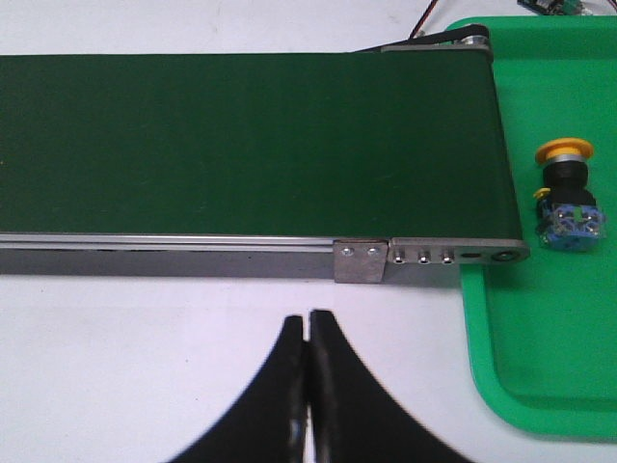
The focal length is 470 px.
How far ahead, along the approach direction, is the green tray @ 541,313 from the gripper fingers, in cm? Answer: Around 18.3 cm to go.
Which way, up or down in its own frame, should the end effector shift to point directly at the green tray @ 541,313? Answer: Move the gripper down.
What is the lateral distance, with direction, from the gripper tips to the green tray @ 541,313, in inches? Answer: About 6.1 in to the right, I think.
